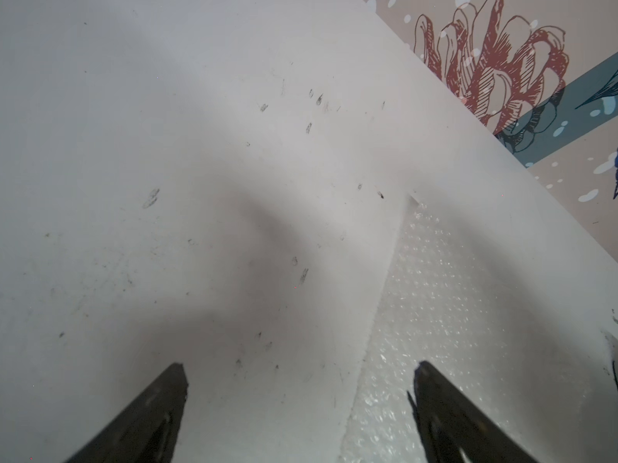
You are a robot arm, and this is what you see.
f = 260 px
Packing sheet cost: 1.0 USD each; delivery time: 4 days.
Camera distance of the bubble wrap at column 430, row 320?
Close to 21.4 cm.
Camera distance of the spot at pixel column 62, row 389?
Estimated at 9.9 cm.
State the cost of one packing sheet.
1.0 USD
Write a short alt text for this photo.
A scuffed white surface with a sheet of bubble wrap on it and a floral pattern in the top corner, seen between two dark gripper fingers.
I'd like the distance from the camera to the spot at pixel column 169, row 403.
Looks like 8.2 cm.
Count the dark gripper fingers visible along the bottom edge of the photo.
There are two dark gripper fingers along the bottom edge.
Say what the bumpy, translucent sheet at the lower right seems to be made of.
It seems to be made of clear plastic.
